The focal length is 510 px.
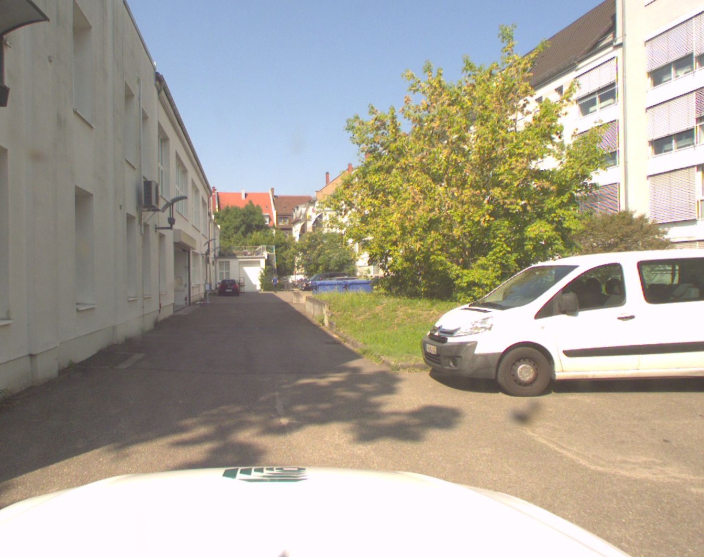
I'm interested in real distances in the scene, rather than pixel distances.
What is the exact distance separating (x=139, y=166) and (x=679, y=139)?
2305 centimetres

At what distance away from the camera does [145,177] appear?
48.4 feet

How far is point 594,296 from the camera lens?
839cm

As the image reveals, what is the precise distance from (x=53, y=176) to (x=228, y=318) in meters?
12.4

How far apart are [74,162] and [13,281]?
3.28 m

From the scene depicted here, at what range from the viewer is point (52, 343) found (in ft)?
23.4

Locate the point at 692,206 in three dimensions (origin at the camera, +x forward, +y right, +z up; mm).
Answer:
(24284, 13737, 2977)

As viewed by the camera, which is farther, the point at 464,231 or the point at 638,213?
the point at 638,213

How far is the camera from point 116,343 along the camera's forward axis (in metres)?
11.0

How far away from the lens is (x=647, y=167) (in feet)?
86.2

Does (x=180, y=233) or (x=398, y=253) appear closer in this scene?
(x=398, y=253)

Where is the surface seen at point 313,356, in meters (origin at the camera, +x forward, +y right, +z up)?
(10.36, -0.87, -1.56)

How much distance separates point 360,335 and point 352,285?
1009 centimetres

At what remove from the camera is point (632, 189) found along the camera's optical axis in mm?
27137

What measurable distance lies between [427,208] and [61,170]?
12496 mm

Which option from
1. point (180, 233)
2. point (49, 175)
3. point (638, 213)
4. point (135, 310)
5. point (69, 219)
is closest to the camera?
point (49, 175)

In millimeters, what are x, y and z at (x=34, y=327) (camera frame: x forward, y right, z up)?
(6606, -4599, -704)

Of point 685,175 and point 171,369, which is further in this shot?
point 685,175

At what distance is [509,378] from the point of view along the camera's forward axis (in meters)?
7.21

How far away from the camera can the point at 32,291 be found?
660 cm

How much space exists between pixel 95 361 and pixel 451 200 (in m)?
11.1

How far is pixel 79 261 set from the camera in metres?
9.62

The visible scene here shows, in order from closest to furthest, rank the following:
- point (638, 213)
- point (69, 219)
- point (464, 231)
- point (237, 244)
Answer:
point (69, 219)
point (464, 231)
point (638, 213)
point (237, 244)
